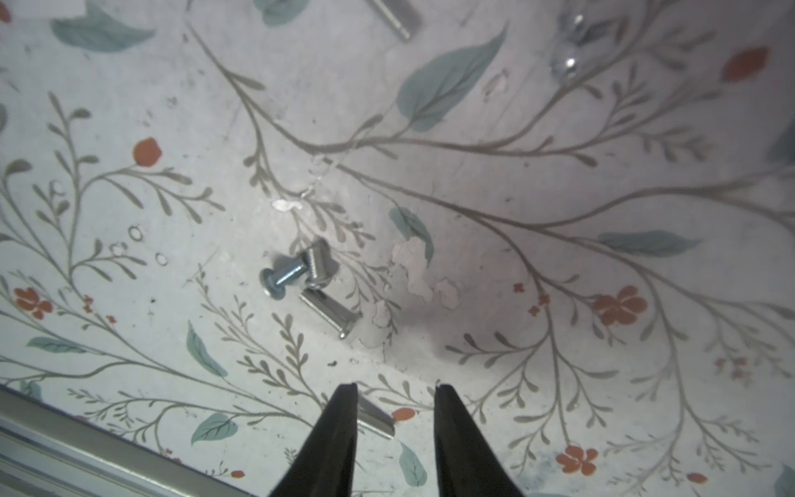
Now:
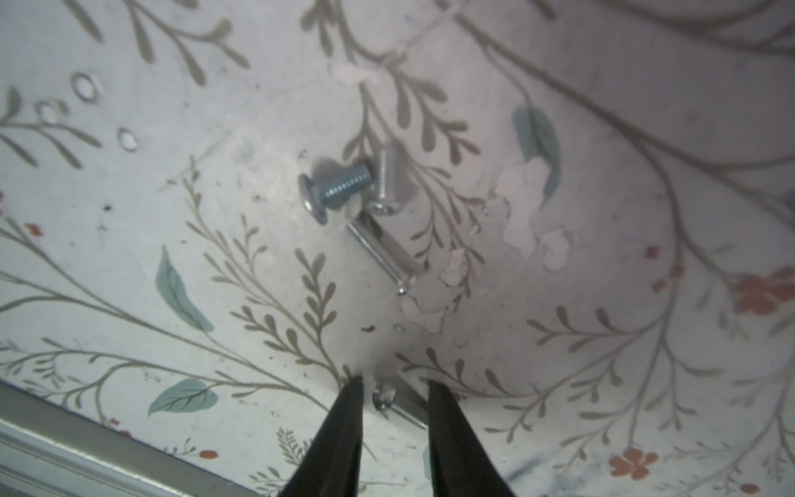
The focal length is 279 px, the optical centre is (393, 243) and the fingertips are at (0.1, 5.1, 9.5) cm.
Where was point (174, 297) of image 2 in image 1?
[199, 354]
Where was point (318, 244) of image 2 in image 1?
[286, 308]
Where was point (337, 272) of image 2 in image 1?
[302, 326]
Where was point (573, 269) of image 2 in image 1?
[465, 305]
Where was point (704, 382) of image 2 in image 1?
[607, 383]
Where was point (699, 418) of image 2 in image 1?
[616, 414]
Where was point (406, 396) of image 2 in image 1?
[371, 415]
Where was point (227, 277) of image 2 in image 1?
[231, 337]
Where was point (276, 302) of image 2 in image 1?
[266, 351]
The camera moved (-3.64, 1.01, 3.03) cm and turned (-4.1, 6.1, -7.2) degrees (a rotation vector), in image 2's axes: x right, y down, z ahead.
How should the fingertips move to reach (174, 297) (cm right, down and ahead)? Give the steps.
Same point in image 1: (199, 354)
Lens distortion: small
Without the rotation = (199, 354) rotated by (4.1, -6.1, 7.2) degrees = (144, 312)
Shift in x = 144 - 174 = -30 px
Pixels from centre = 144 - 393 = -249 px
Depth = (focal length * move right - pixels from centre * move ahead) / shift = (279 * (-3.64) - (-249) * 3.03) / (-30) = (-1015.56 - (-754.47)) / (-30) = -261.09 / (-30) = 8.7 cm
Right of the camera = (x - centre x) * depth / focal length = (174 - 393) * 8.7 / 279 = -6.8 cm
Down from the camera = (y - centre y) * depth / focal length = (297 - 243) * 8.7 / 279 = 1.7 cm
From the fingertips = (right, down, depth) - fingertips = (-6.8, 1.7, 8.7) - (0.1, 5.1, 9.5) = (-6.9, -3.4, -0.8) cm
Between the fingers? no
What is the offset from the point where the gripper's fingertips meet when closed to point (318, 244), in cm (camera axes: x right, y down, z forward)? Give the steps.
Same point in image 1: (286, 308)
Lens distortion: small
Without the rotation = (286, 308) rotated by (4.1, -6.1, 7.2) degrees = (246, 274)
Shift in x = 246 - 318 = -72 px
Pixels from centre = 246 - 393 = -147 px
Depth = (focal length * move right - pixels from centre * move ahead) / shift = (279 * (-3.64) - (-147) * 3.03) / (-72) = (-1015.56 - (-445.41)) / (-72) = -570.15 / (-72) = 7.9 cm
Right of the camera = (x - centre x) * depth / focal length = (318 - 393) * 7.9 / 279 = -2.1 cm
Down from the camera = (y - centre y) * depth / focal length = (244 - 243) * 7.9 / 279 = 0.0 cm
From the fingertips = (right, down, depth) - fingertips = (-2.1, 0.0, 7.9) - (0.1, 5.1, 9.5) = (-2.2, -5.1, -1.6) cm
Between the fingers? no
